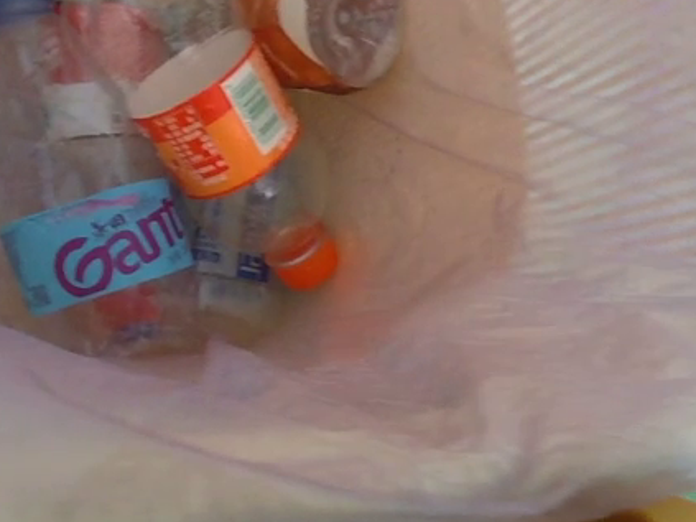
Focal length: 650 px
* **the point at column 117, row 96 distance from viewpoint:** 0.242 metres
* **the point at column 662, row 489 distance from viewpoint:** 0.077 metres
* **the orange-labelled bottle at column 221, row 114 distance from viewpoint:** 0.230 metres
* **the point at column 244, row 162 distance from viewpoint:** 0.239 metres
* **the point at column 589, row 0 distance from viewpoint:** 0.183 metres
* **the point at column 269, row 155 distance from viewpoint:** 0.242 metres
